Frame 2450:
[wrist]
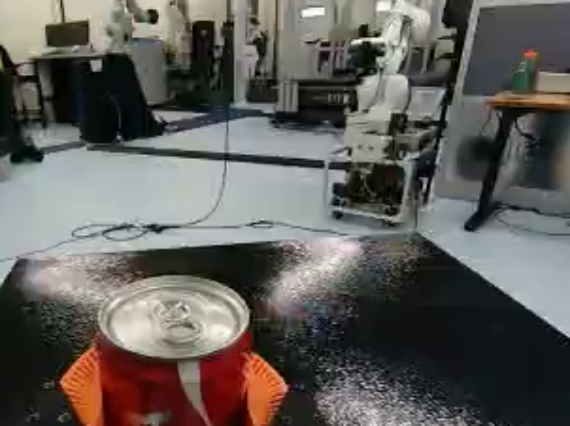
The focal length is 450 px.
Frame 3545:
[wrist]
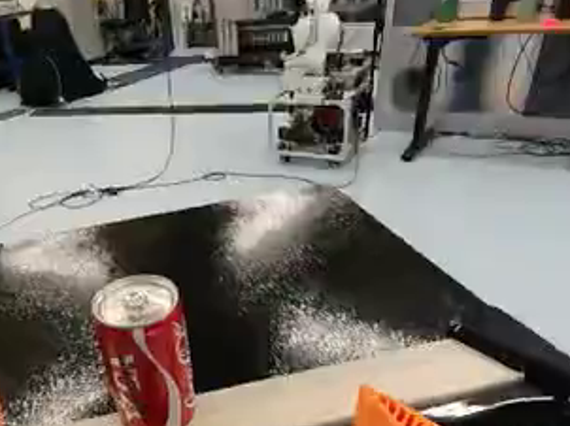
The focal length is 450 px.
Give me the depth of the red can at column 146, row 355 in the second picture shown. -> 0.25 m
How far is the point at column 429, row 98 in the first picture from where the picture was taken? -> 2.95 m
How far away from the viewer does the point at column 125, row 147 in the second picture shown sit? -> 3.60 m
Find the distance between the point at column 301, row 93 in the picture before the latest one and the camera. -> 6.26 m
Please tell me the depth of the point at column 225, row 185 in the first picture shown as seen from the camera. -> 3.73 m
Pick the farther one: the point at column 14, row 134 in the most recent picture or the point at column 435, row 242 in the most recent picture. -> The point at column 14, row 134 in the most recent picture
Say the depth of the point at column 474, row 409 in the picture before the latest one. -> 0.30 m
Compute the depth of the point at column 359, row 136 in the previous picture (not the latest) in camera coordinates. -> 2.94 m
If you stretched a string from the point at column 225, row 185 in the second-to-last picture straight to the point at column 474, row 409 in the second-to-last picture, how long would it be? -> 3.50 m
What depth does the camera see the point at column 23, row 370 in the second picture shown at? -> 0.34 m
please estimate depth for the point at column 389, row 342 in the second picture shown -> 0.39 m
